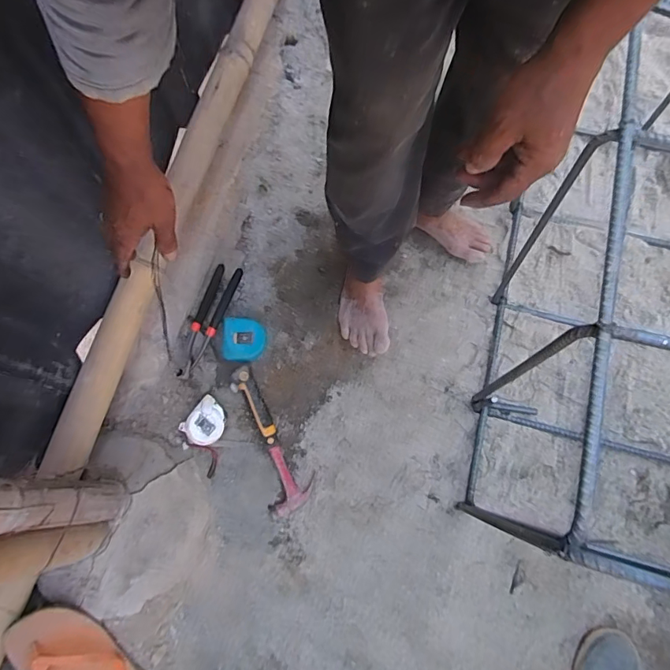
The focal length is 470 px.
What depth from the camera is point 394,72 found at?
17.62 inches

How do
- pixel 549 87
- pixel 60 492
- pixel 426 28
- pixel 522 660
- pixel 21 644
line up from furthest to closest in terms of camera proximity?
1. pixel 522 660
2. pixel 21 644
3. pixel 60 492
4. pixel 426 28
5. pixel 549 87

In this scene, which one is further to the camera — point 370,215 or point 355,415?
point 355,415

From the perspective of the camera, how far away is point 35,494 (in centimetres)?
48.2

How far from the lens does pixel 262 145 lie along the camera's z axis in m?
0.908

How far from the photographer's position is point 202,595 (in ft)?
2.420

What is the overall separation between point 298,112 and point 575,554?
0.889m

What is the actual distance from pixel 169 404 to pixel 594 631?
786 mm

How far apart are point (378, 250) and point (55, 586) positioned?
67.9 centimetres

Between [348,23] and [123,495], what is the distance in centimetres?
66.1

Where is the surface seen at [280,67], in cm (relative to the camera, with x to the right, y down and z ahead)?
(-11.0, -53.8, 93.7)

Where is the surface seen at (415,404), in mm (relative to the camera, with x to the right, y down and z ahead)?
(152, 132, 884)

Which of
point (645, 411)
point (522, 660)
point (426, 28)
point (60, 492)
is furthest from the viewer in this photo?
point (645, 411)

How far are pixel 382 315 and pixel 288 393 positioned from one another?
0.221 metres

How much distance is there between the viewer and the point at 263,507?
2.606 feet

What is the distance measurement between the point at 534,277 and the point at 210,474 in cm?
72.9

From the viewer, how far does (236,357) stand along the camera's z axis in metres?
0.804

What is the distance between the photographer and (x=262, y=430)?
2.613 ft

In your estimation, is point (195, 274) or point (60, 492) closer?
point (60, 492)

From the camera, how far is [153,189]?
1.522 feet

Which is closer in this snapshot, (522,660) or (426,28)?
(426,28)

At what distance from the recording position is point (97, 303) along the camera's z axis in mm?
716

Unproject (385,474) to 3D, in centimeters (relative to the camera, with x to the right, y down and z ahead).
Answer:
(9.2, 25.1, 84.0)
